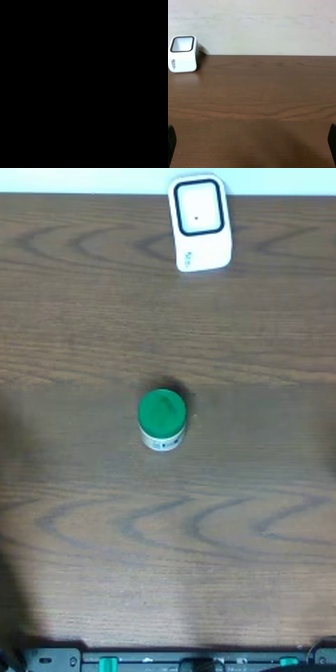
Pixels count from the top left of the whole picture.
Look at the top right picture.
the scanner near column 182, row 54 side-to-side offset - 20.6 cm to the left
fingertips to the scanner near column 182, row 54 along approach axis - 37.7 cm
